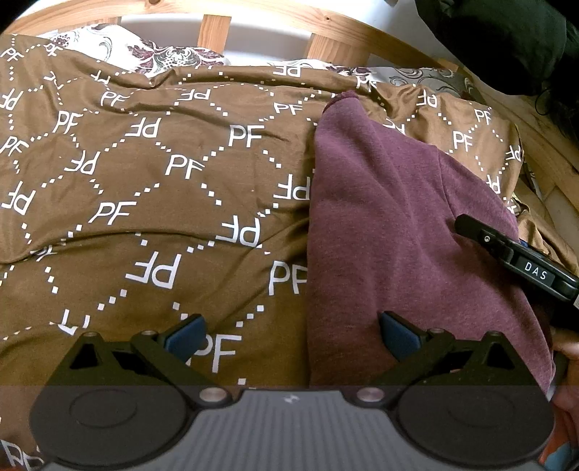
Camera-to-pixel (326, 275) range? Answer in a sentence. Answer: The distance between the camera and pixel (326, 275) comes out to 154 mm.
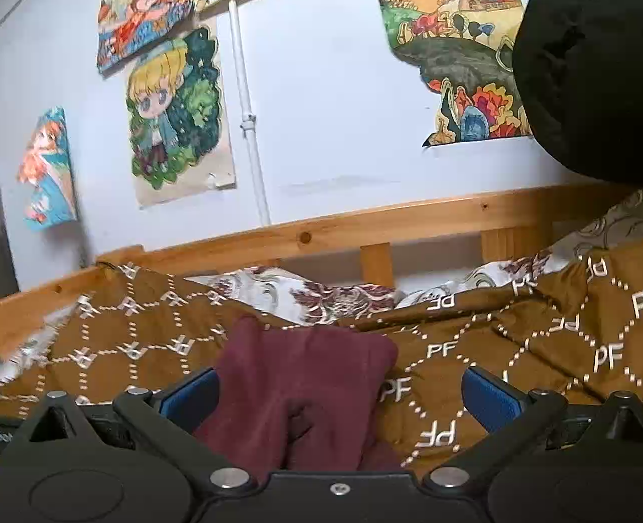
Camera-to-pixel (279, 282) range? Answer in a sentence. Answer: The distance between the camera and pixel (279, 282) comes out to 618 mm.
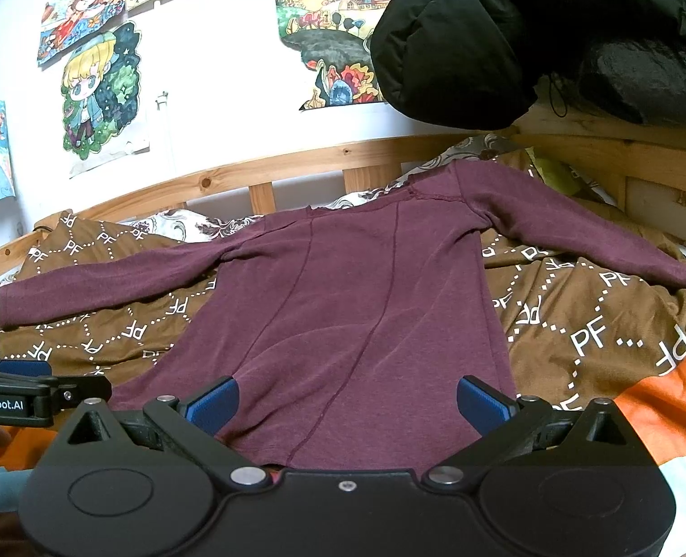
Camera-to-pixel (364, 232) range? Answer in a sentence. Answer: The distance between the camera and pixel (364, 232) comes out to 474 mm.
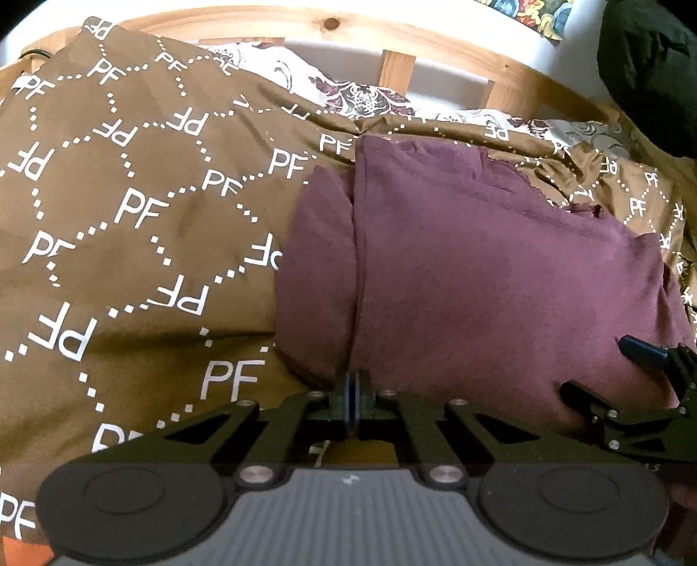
Camera-to-pixel (182, 195) range? Answer in a sentence. Answer: The distance between the camera and pixel (182, 195) comes out to 194 mm.
